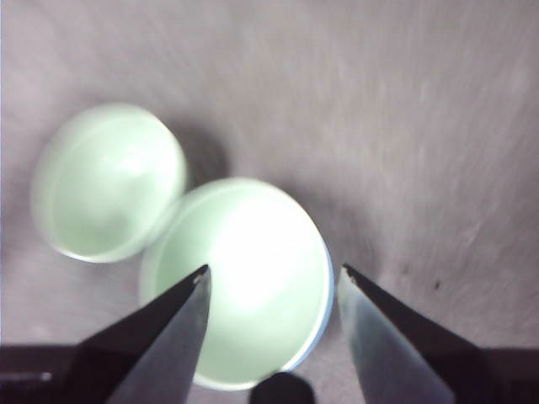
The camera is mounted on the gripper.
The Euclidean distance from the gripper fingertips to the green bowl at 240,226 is 18.2 cm.
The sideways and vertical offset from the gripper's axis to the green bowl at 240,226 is 2.9 cm left and 6.1 cm down.
